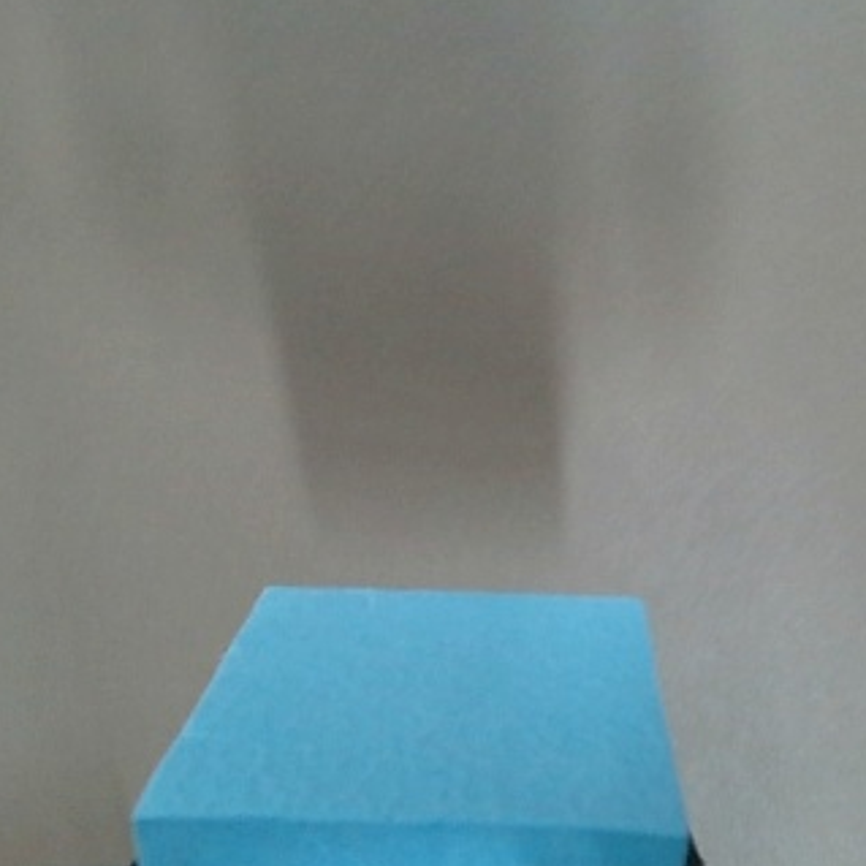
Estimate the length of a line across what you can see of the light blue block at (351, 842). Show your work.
Physical span ≈ 6.0 cm
Opposite edges: (137, 842), (685, 842)
Span in the image = 685 − 137 = 548 px
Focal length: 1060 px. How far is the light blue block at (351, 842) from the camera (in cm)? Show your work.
Distance from the camera = focal length × physical span ÷ span in the image = 1060 × 6.0 ÷ 548 = 11.6 cm
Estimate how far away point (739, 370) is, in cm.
24.9
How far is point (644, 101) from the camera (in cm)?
23.6
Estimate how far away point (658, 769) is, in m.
0.12
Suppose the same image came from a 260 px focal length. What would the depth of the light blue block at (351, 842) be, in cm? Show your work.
Distance from the camera = focal length × physical span ÷ span in the image = 260 × 6.0 ÷ 548 = 2.8 cm
